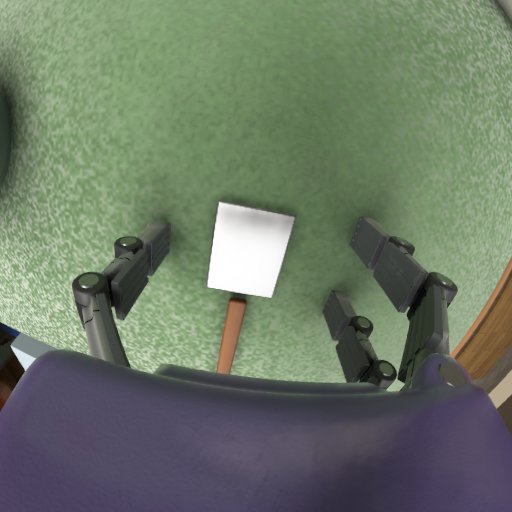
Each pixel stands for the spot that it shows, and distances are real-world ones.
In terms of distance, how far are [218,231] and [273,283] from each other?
0.159ft

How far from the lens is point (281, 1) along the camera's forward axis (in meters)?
0.085

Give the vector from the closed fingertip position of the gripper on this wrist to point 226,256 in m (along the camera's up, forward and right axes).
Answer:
(0.002, 0.005, -0.019)

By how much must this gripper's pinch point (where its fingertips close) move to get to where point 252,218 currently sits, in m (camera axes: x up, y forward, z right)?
(0.023, -0.007, -0.003)

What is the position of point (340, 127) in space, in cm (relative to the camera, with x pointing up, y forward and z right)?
(6.9, 11.9, 4.5)

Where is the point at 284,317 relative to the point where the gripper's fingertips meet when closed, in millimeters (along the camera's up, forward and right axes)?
(-42, 32, 19)

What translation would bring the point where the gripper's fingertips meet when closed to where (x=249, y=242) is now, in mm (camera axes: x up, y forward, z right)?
(10, 0, -5)

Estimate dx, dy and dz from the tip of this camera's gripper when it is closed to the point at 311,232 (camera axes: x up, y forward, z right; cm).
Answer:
(1.7, 0.1, 3.2)

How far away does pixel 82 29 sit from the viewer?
0.083 meters

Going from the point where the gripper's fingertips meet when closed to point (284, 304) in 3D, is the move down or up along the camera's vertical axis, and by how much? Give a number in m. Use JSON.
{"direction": "down", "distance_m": 0.031}

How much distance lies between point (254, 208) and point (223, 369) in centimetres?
13.9

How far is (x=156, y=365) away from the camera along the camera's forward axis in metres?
0.209

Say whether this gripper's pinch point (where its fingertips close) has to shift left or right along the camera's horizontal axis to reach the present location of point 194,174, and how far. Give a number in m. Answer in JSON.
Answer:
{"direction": "left", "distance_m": 0.035}

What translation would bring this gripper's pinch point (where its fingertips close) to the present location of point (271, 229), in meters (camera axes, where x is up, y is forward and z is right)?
(0.018, -0.004, 0.008)

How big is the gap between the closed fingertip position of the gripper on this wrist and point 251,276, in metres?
0.016

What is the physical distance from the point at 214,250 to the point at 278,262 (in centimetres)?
3.9

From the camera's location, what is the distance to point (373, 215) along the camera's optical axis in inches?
5.62

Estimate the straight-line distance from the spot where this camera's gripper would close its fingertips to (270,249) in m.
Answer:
0.010

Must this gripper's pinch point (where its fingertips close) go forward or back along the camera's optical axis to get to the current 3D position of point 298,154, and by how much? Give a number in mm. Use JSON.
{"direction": "back", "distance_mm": 20}

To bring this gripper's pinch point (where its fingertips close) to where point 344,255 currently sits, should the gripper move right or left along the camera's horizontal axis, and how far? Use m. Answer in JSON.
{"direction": "right", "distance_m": 0.055}
